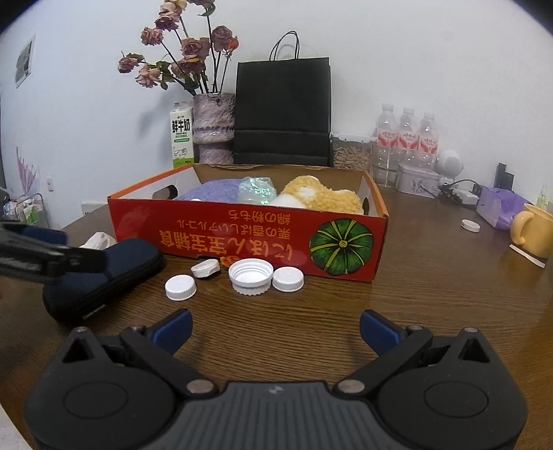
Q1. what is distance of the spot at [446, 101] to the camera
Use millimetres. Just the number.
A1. 537

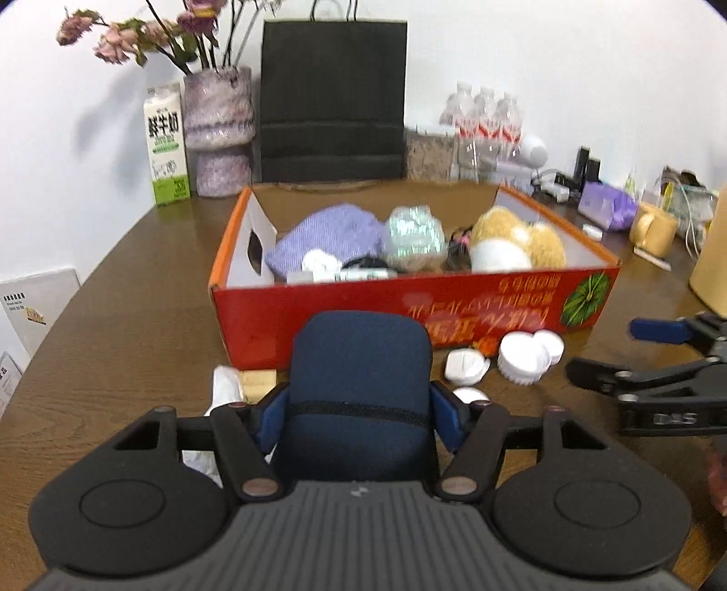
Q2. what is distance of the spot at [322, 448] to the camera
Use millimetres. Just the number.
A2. 106

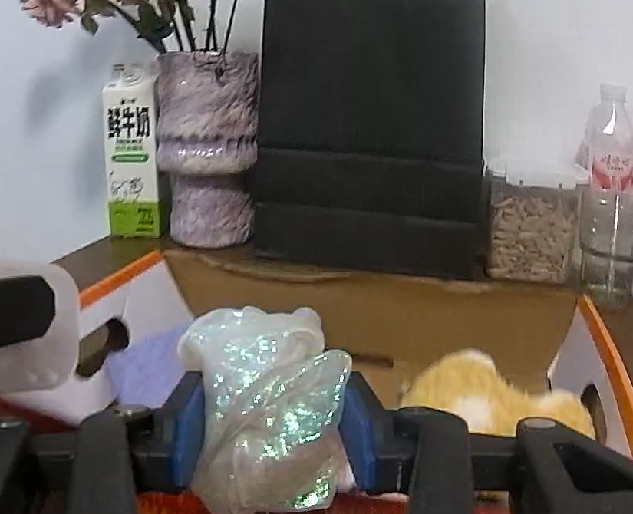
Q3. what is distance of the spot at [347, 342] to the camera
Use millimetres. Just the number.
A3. 439

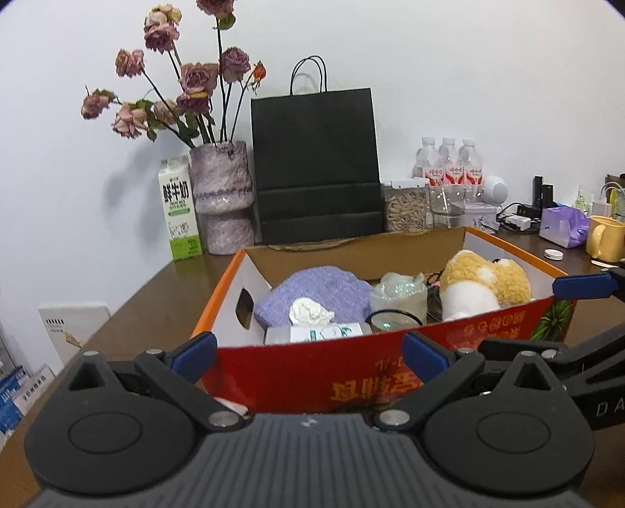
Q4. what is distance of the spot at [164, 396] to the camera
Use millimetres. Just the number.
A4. 69

